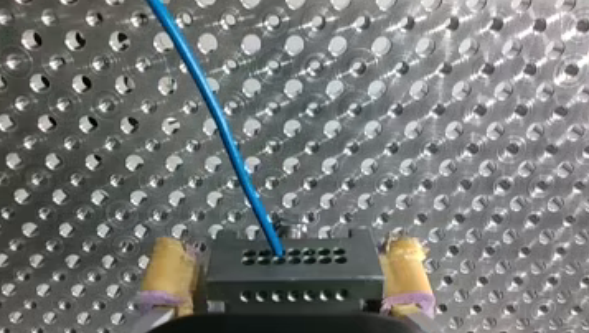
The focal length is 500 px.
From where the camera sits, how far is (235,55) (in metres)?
0.23

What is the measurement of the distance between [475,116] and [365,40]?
6.9 cm

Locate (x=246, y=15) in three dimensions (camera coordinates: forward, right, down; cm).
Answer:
(22.7, -2.2, -6.8)

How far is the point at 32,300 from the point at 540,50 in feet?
0.98

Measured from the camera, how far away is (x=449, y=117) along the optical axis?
251 millimetres

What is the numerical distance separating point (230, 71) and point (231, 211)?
0.08m

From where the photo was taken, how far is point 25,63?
231 millimetres

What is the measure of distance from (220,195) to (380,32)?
11.5 centimetres

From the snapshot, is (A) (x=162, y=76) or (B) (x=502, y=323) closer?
(A) (x=162, y=76)

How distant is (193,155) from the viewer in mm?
253

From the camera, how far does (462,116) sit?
25.1 cm

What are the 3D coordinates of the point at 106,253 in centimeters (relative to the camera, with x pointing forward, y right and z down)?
(27.1, -10.4, 4.8)

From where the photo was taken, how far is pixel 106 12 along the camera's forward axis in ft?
0.73

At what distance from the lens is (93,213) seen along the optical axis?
261 millimetres

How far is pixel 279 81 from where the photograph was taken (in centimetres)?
24.0
